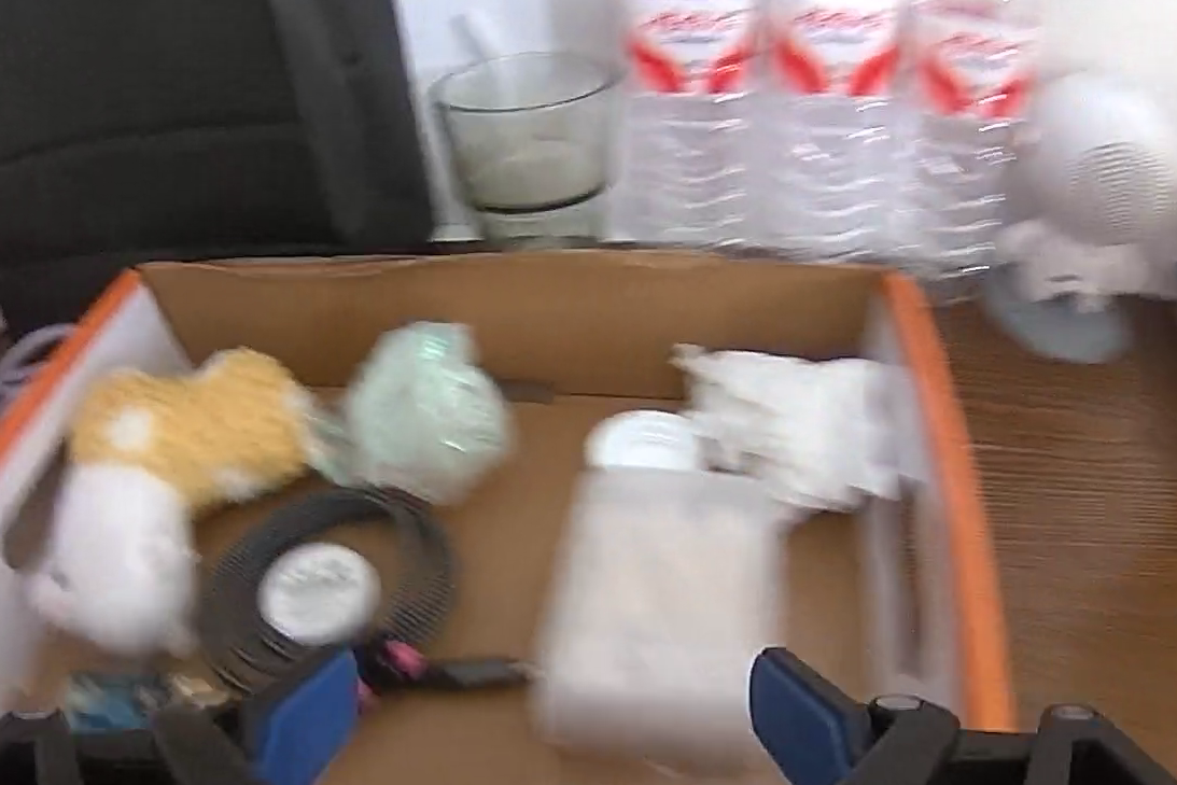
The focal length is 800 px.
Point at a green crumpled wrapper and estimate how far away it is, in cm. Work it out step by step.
Location: (431, 411)
Edges: (344, 391), (513, 429)
Size in the image = √((513 − 344)² + (429 − 391)²) = 173 px
Real size ≈ 6.3 cm
Depth = focal length × real size ÷ size in the image = 800 × 6.3 ÷ 173 = 29.1 cm
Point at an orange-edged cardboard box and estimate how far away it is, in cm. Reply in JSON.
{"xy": [942, 384], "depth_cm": 23.7}
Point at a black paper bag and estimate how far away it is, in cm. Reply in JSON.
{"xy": [145, 18], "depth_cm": 26.1}
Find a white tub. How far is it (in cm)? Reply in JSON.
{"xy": [657, 600], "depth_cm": 23.2}
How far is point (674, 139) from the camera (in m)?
0.335
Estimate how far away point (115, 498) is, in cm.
26.2
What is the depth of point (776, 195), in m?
0.346
